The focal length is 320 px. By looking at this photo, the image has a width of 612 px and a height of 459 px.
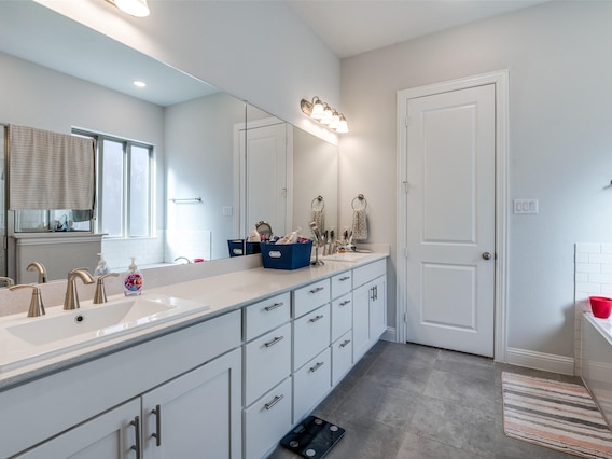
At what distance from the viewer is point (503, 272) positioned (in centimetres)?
256

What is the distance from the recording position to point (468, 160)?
8.83 ft

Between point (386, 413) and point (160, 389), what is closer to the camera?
point (160, 389)

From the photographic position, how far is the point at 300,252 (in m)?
2.22

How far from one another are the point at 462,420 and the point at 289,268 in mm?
1376

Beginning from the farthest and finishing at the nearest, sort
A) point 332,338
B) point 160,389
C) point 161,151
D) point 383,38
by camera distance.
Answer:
point 383,38 → point 332,338 → point 161,151 → point 160,389

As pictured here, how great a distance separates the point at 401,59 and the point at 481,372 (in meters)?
2.80

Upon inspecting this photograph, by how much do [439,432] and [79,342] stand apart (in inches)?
71.2

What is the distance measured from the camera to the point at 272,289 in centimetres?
154

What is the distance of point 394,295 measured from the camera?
9.97ft

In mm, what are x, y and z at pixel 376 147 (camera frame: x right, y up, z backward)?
(697, 812, -3119)

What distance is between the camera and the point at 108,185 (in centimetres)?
141

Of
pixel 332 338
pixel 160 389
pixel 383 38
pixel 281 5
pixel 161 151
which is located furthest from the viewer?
pixel 383 38

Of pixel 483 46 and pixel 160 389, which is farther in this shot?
pixel 483 46

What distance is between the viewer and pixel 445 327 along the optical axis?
9.25ft

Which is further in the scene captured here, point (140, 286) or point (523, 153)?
point (523, 153)

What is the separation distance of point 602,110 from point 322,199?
2.22 metres

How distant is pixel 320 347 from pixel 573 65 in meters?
2.77

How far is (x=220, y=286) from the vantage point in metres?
1.64

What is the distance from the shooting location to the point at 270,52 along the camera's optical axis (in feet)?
7.62

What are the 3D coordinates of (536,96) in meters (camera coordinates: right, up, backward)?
(1.81, 1.04, -2.46)

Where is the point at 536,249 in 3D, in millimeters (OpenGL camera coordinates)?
(1820, -157, -2478)

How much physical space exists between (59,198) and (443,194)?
8.76 feet
